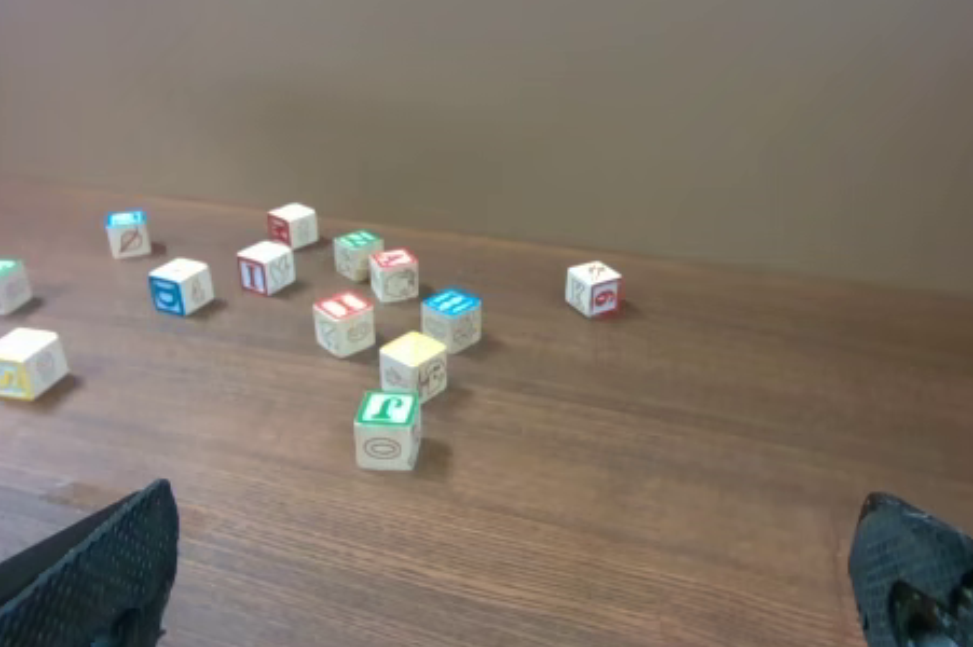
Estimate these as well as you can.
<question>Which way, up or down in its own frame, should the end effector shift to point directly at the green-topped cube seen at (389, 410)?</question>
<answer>To aim directly at the green-topped cube seen at (389, 410), the end effector must shift, in its own frame, down.</answer>
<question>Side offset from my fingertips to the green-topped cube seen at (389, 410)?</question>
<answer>Looks like 6.7 cm left.</answer>
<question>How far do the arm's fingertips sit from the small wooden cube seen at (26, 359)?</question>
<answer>About 41.8 cm from the small wooden cube seen at (26, 359).</answer>
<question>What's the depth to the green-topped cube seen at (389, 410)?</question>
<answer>About 36.4 cm.</answer>
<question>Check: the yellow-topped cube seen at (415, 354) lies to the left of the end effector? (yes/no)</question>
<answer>Yes.</answer>
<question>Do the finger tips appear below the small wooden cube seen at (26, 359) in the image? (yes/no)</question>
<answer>Yes.</answer>
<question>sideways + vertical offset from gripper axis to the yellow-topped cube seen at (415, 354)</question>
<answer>Aligning the claw with the yellow-topped cube seen at (415, 354) in the gripper frame takes 6.2 cm left and 14.8 cm down.</answer>
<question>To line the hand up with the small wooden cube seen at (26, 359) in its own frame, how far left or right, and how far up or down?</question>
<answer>To line the gripper up with the small wooden cube seen at (26, 359) in its own frame, it should move 28.5 cm left and 14.3 cm down.</answer>
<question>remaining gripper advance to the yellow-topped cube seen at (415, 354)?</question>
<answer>About 28.6 cm along the axis.</answer>
